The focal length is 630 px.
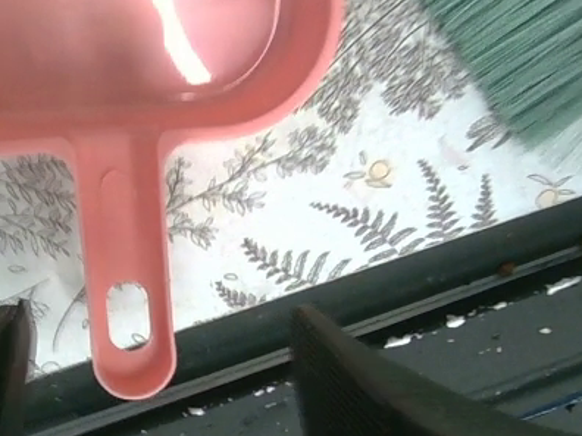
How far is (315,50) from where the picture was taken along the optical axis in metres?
0.194

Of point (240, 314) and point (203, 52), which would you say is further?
point (240, 314)

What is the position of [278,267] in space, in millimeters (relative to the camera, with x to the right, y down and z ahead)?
(-6, 19, 246)

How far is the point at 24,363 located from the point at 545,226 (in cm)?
21.9

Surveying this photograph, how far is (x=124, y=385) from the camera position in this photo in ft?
0.618

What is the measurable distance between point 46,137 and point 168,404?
0.423 feet

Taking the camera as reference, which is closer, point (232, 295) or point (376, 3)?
point (376, 3)

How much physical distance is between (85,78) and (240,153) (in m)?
0.060

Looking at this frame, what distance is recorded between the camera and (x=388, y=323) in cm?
27.3

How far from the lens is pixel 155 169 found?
0.611 ft

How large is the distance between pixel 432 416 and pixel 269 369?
0.604 feet

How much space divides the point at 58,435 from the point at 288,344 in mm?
102

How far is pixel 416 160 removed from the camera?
0.249 metres

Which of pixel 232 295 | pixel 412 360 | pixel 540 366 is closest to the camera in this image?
pixel 232 295

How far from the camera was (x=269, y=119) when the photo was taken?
187 millimetres

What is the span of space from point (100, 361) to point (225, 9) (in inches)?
4.74

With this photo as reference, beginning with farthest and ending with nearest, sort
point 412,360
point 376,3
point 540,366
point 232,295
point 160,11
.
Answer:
point 540,366 → point 412,360 → point 232,295 → point 376,3 → point 160,11

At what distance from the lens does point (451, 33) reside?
0.773 feet

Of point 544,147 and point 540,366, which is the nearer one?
point 544,147

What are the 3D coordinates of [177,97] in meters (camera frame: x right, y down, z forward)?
(-0.039, -0.041, 0.212)

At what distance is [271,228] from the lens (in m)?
0.240

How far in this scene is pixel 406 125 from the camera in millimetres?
243

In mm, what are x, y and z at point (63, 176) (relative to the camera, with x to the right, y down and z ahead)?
(-78, -14, 209)
